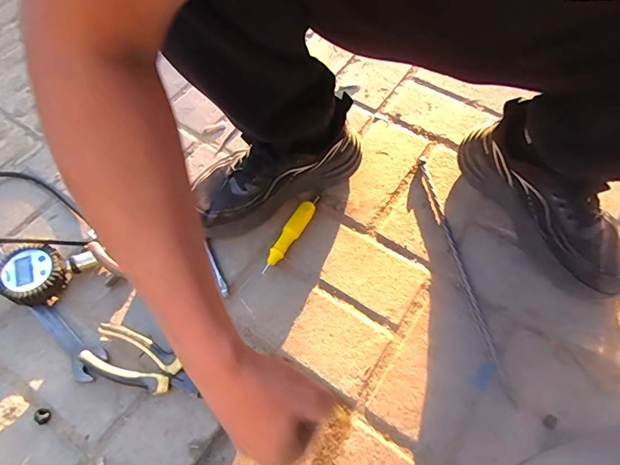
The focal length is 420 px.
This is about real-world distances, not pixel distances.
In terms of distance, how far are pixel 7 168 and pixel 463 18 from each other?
63.8 cm

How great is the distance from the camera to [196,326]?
0.872 ft

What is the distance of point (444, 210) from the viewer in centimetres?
58.1

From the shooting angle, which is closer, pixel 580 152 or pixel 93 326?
pixel 580 152

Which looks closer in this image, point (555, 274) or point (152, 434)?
point (152, 434)

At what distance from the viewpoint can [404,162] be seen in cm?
62.6

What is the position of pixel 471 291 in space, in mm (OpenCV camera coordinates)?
(194, 71, 518)

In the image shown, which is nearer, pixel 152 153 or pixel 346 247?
pixel 152 153

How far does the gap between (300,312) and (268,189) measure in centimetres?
15.9

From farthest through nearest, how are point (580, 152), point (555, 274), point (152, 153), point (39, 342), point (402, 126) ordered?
point (402, 126) → point (555, 274) → point (39, 342) → point (580, 152) → point (152, 153)

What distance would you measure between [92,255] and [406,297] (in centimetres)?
39.2

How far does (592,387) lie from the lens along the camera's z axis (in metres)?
0.473

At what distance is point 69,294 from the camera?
0.514 m

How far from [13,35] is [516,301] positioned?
938mm

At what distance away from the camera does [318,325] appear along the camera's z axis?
50.3 cm

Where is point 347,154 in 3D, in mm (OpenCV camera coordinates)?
(52, -108, 586)

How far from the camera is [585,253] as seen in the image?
50.2 cm

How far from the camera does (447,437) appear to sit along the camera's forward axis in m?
0.444

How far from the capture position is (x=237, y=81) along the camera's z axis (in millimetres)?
357

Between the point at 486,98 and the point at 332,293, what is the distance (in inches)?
16.41

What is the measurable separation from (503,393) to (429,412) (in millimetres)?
85

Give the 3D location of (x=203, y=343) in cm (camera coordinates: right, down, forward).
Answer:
(-6.9, 7.1, 26.8)

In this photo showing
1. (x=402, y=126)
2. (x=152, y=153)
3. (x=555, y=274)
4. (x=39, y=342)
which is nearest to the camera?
(x=152, y=153)
